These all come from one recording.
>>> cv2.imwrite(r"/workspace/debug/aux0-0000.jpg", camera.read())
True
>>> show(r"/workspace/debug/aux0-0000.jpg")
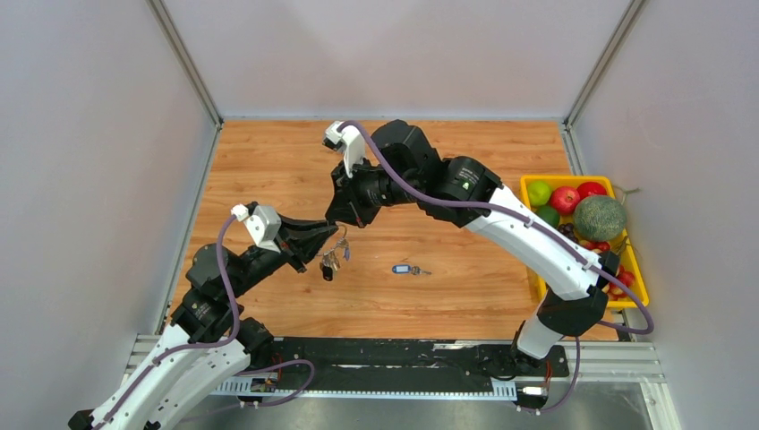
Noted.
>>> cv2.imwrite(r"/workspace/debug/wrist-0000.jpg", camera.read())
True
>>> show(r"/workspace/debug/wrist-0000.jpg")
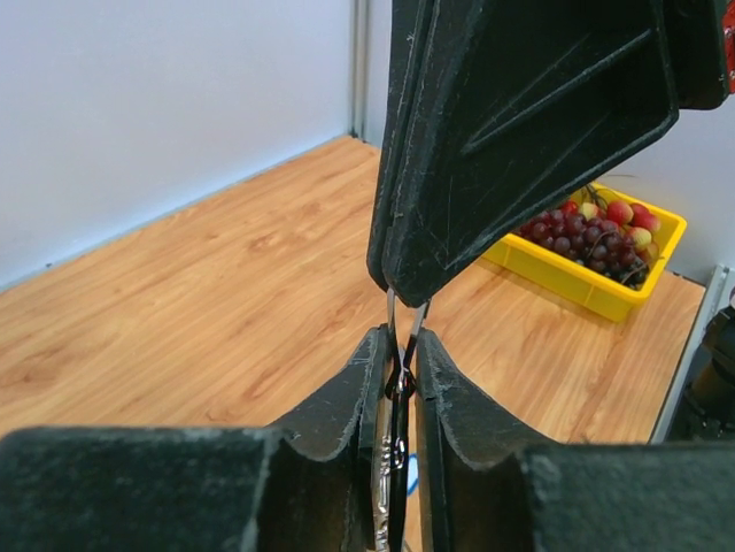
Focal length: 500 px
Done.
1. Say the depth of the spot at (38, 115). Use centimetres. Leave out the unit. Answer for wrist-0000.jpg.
61.2
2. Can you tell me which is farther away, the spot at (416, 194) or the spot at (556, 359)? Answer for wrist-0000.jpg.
spot at (556, 359)
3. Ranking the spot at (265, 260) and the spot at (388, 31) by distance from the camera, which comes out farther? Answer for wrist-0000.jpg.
spot at (388, 31)
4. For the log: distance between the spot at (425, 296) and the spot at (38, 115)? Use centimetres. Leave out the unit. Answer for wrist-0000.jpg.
66.7
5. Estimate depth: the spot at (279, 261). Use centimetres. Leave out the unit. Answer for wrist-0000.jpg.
70.1
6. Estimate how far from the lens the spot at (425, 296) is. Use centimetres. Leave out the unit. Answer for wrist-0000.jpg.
11.5
